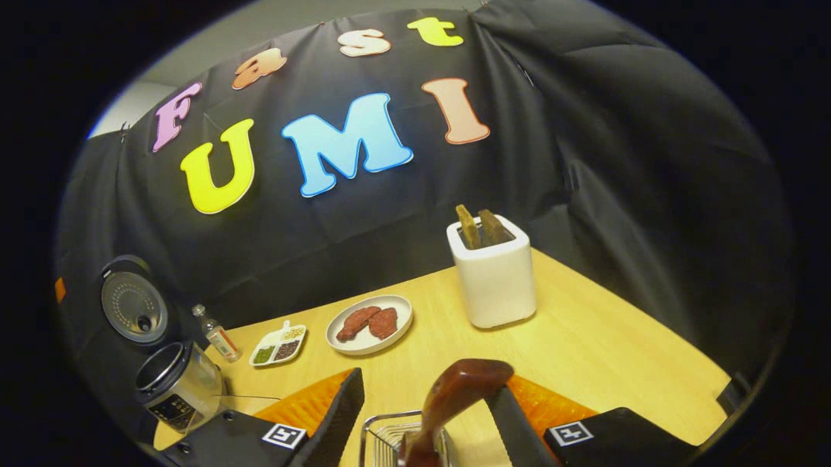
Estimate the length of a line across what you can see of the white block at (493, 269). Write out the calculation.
Actual span: about 11.0 cm
Opposite edges: (460, 278), (530, 260)
Apparent span = sqrt((530 - 460)^2 + (278 - 260)^2) = 72 px
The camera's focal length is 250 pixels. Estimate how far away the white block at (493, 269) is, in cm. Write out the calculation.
Depth = focal length * actual span / apparent span = 250 * 11.0 / 72 = 38.2 cm
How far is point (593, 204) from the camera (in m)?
0.700
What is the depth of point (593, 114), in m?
0.514
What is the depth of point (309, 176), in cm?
67.0
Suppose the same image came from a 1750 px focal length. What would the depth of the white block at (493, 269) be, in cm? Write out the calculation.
Depth = focal length * actual span / apparent span = 1750 * 11.0 / 72 = 267.4 cm
